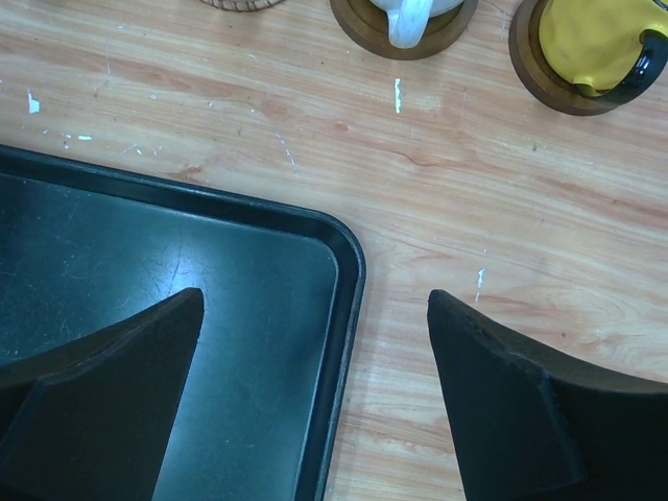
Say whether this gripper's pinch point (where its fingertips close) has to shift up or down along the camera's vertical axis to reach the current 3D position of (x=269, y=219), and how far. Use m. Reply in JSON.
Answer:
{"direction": "up", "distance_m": 0.038}

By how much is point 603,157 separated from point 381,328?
0.685 feet

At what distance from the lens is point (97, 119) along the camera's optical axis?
27.6 cm

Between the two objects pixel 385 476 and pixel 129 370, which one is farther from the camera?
pixel 385 476

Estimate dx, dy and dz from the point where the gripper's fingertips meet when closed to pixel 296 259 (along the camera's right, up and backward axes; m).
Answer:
(-0.017, 0.012, -0.126)

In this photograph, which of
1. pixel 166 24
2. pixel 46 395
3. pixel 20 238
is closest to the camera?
pixel 46 395

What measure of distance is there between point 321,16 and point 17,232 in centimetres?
25.7

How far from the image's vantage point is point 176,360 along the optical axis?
126 mm

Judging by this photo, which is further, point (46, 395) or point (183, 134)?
point (183, 134)

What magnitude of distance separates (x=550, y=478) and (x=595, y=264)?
0.268m

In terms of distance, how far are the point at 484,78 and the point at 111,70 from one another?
0.267m

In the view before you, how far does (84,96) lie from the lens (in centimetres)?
27.7

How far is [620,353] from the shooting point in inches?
11.19

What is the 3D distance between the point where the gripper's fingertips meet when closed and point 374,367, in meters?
0.142

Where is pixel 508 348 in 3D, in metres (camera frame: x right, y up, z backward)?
(0.040, -0.022, -0.090)

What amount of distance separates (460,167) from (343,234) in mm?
104

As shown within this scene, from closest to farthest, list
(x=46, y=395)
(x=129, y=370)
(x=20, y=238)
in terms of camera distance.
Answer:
(x=46, y=395) → (x=129, y=370) → (x=20, y=238)

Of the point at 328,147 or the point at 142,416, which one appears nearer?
the point at 142,416

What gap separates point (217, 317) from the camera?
268 mm

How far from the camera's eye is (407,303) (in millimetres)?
278

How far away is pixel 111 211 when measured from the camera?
26.9 cm

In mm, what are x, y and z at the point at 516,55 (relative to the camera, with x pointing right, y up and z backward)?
(136, 141, -295)

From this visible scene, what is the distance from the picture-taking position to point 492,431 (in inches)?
3.63

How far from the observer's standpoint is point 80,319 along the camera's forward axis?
262mm

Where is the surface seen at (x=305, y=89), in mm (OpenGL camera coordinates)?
(-18, 113, -288)

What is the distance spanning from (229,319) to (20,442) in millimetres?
206

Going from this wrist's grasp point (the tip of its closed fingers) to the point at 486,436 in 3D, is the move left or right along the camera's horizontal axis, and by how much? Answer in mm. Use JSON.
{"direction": "right", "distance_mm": 43}
